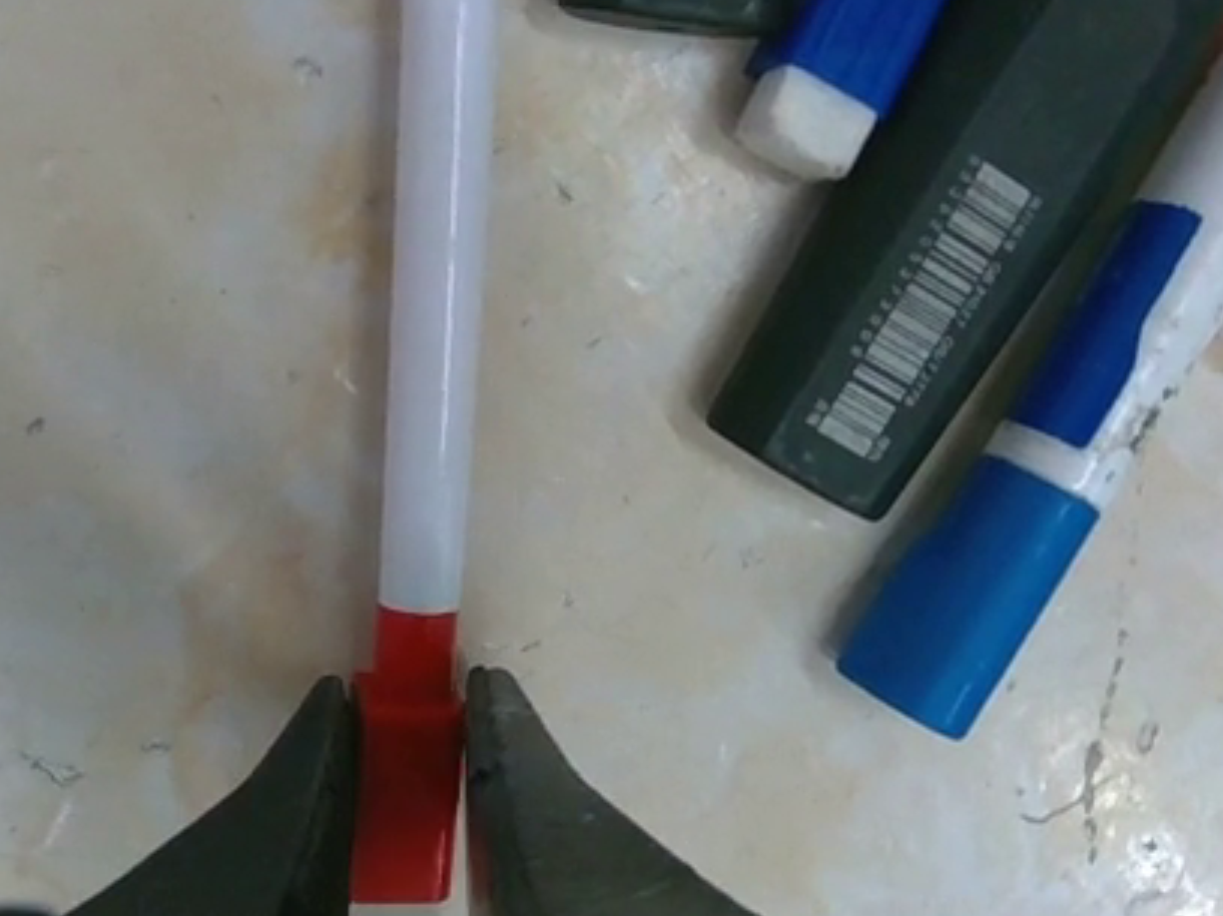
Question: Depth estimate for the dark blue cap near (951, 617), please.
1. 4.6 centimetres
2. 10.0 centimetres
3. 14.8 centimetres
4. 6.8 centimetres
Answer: 3.

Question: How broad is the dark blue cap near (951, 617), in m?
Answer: 0.016 metres.

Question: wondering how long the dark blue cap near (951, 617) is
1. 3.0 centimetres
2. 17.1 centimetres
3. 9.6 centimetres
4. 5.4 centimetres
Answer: 1.

